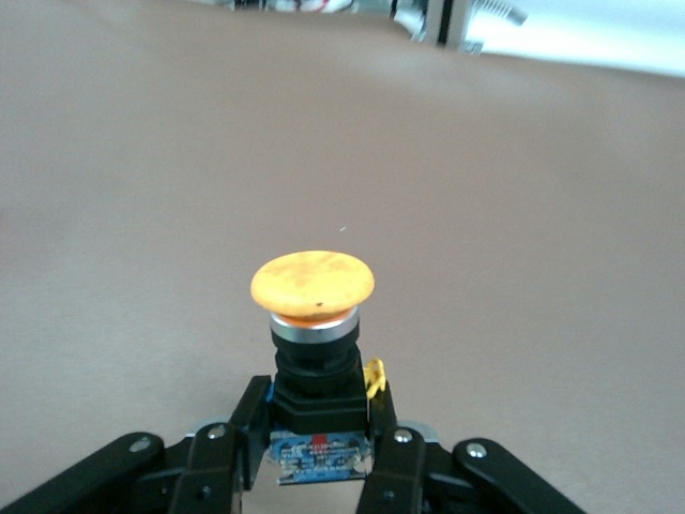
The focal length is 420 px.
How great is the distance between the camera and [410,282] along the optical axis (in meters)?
0.290

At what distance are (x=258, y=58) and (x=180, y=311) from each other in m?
0.302

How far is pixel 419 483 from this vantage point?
9.1 centimetres

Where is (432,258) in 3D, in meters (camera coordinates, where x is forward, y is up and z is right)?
(0.300, 0.002, 0.063)

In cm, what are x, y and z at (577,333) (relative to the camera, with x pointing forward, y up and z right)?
(26.5, -4.6, 14.9)

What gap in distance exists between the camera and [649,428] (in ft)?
0.764

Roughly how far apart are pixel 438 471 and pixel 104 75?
1.667ft

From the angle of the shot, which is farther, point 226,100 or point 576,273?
point 226,100

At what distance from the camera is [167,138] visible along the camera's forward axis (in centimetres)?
38.3

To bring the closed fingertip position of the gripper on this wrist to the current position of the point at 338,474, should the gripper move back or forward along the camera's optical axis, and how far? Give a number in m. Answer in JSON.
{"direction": "back", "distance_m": 0.022}

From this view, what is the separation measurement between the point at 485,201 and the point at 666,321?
5.65 inches

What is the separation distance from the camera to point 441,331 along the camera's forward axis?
269 millimetres

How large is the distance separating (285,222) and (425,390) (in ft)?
0.532

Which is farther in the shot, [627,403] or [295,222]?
[295,222]

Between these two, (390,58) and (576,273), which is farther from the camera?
(390,58)

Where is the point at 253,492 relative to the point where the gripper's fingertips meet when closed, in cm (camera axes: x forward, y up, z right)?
(5.9, -6.3, -4.0)

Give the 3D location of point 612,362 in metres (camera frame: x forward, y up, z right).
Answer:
(0.254, -0.062, 0.165)

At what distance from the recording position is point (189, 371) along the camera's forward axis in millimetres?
262

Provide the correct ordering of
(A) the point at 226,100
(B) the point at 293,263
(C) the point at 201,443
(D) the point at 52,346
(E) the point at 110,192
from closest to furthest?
(C) the point at 201,443 < (B) the point at 293,263 < (D) the point at 52,346 < (E) the point at 110,192 < (A) the point at 226,100

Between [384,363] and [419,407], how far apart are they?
0.033 m

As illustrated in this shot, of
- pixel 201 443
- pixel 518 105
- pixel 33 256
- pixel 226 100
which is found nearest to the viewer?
pixel 201 443

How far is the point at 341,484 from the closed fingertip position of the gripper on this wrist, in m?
0.084

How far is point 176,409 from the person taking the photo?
0.818 feet

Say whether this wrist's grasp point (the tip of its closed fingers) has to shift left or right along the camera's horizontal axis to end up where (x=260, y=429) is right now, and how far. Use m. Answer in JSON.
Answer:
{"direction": "left", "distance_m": 0.018}

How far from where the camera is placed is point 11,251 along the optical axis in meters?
0.320

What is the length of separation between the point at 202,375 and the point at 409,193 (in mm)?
203

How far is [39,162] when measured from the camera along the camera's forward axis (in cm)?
37.4
